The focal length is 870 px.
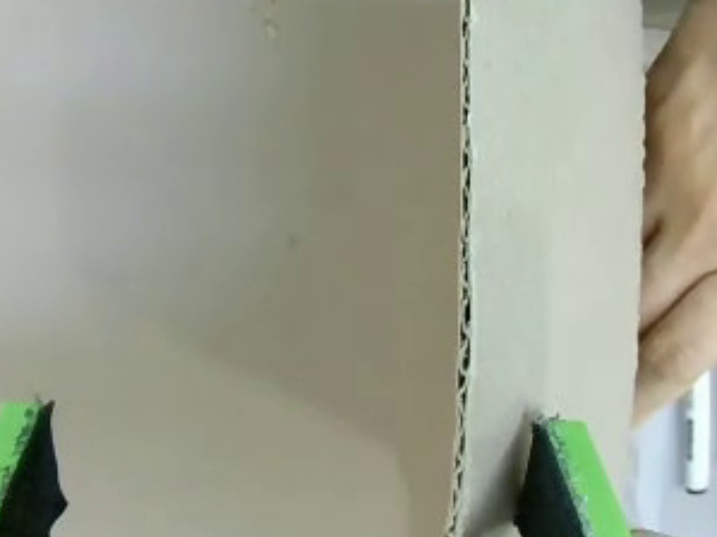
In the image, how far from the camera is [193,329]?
1.007 ft

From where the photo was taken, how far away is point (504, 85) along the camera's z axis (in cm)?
13.8

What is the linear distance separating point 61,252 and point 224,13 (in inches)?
4.09

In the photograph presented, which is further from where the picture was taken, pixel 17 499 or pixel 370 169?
pixel 370 169

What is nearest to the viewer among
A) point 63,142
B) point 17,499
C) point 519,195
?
point 17,499

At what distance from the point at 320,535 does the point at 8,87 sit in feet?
0.67

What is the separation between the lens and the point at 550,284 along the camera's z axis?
6.04 inches

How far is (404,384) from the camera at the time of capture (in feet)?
1.08

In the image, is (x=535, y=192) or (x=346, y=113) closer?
(x=535, y=192)

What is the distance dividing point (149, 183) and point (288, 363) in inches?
3.25

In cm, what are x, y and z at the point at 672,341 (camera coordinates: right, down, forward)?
(8.6, 2.0, 22.8)

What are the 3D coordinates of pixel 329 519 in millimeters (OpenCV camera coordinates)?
(-10, 97, 327)

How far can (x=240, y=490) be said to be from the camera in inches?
12.48

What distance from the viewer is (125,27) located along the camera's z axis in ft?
0.96

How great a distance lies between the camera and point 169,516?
0.31 metres

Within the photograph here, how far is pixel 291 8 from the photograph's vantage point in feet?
1.00

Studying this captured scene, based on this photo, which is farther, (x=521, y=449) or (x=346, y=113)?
(x=346, y=113)

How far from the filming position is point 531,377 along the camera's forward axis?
0.15 meters

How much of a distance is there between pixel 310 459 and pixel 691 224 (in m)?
0.17

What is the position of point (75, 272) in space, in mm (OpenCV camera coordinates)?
(-99, 2, 295)

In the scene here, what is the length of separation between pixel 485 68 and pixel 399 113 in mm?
188

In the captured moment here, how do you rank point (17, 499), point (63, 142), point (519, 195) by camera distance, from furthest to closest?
point (63, 142) → point (519, 195) → point (17, 499)
